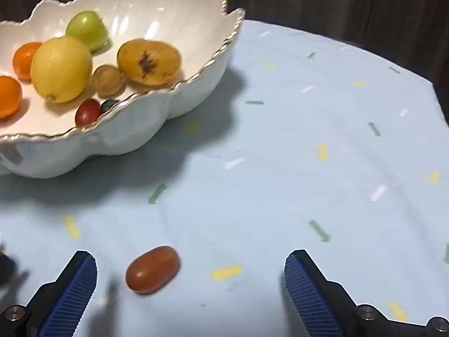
**Question:** How long is the red oval fruit at pixel (153,267) in actual size?
(a) 18 millimetres (b) 29 millimetres
**Answer:** (b) 29 millimetres

**Question:** Not the length, the width: how wide is the red oval fruit at pixel (153,267)?
**Answer:** 18 millimetres.

**Question:** The red oval fruit at pixel (153,267) or the light blue cloth: which one is nearer the camera?
(a) the red oval fruit (b) the light blue cloth
**Answer:** (a) the red oval fruit

**Question:** how far away is the white scalloped bowl from the camera in this shot
(a) 118 millimetres (b) 56 millimetres (c) 249 millimetres
**Answer:** (a) 118 millimetres

